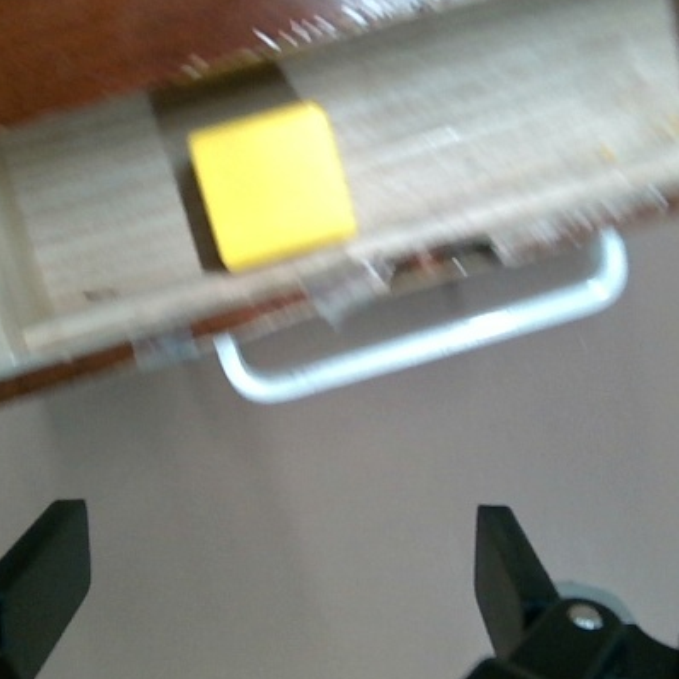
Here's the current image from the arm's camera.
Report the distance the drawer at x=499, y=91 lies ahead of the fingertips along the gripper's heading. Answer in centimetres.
14.8 cm more.
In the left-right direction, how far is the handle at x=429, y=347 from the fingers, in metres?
0.056 m right, more or less.
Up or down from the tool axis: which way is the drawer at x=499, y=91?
Shift up.
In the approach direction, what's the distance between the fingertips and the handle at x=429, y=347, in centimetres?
That'd be 13.9 cm.
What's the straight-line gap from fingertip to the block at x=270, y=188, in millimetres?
125 mm in a straight line.
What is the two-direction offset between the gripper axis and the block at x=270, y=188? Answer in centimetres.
It's 1.1 cm left and 8.4 cm up.
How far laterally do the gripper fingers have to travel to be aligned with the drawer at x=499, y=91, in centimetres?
Probably 8.7 cm right.
